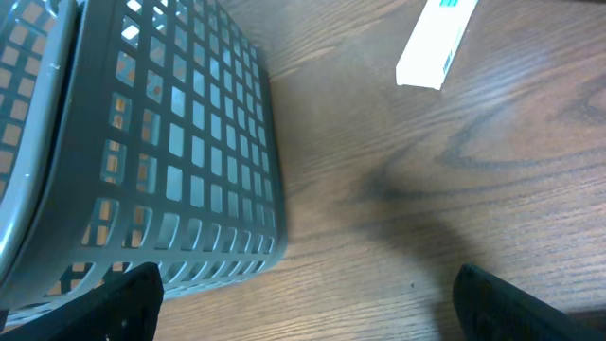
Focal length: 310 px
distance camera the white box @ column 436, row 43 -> 33.6 centimetres
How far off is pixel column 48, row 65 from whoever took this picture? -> 15.0 centimetres
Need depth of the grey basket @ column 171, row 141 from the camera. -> 22.2 centimetres
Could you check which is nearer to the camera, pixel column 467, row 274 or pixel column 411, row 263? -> Pixel column 467, row 274
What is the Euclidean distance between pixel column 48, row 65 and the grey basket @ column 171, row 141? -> 8.4 centimetres
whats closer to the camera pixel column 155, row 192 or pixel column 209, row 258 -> Pixel column 155, row 192
